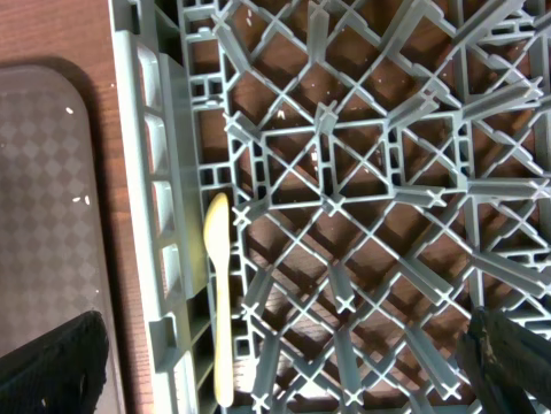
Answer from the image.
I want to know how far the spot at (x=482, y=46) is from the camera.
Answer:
Roughly 26.4 centimetres.
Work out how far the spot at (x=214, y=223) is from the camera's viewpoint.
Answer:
Roughly 26.8 centimetres.
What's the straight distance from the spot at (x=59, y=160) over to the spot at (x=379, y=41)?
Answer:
Roughly 26.9 centimetres.
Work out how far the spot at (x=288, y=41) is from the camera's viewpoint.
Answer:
Roughly 28.0 centimetres.
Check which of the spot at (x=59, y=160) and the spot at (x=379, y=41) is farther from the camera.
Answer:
The spot at (x=59, y=160).
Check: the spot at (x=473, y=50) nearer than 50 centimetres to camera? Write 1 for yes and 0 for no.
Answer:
1
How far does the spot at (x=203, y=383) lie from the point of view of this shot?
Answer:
Roughly 26.8 centimetres.
